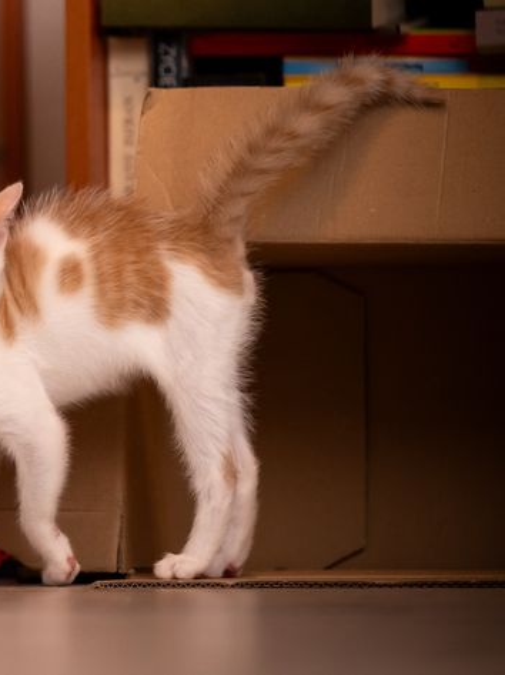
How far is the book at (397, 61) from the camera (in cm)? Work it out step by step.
Endpoints: (282, 65), (469, 65)
Physical size ≈ 9.7 cm
Size in the image = 469 - 282 = 187 px
Focal length ≈ 3630 px
Depth = focal length · physical size / size in the image = 3630 · 9.7 / 187 = 188.3 cm
